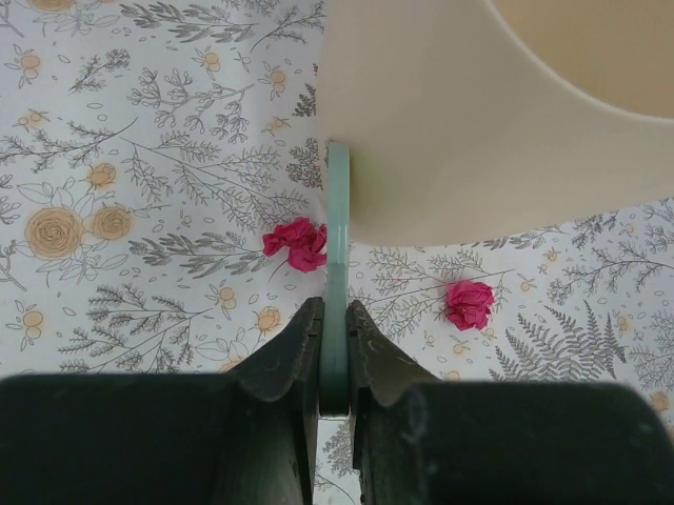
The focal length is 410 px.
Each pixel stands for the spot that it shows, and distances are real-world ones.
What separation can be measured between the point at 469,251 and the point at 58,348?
33.8cm

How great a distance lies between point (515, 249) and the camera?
1.243ft

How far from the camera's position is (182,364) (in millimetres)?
312

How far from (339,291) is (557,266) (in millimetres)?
320

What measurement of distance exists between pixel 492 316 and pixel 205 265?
0.820ft

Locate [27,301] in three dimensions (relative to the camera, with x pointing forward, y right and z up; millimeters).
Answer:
(298, -228, -33)

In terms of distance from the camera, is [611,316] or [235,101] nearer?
[235,101]

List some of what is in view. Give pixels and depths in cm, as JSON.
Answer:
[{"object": "thin green brush", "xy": [337, 210], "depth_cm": 16.8}, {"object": "smooth beige bin", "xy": [474, 116], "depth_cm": 11.8}]

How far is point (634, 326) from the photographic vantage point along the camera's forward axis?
39.2 centimetres

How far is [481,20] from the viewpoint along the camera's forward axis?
0.301 feet

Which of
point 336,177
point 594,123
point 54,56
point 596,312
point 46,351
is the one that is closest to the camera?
point 594,123

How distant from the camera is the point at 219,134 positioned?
34.2cm

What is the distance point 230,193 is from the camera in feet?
1.10

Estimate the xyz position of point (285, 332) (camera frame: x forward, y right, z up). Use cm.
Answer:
(11.0, -1.4, -2.0)

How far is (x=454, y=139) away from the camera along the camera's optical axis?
0.434 feet

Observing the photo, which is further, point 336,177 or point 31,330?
point 31,330

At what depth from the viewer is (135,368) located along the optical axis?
305 millimetres

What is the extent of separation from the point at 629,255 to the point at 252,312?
1.204ft
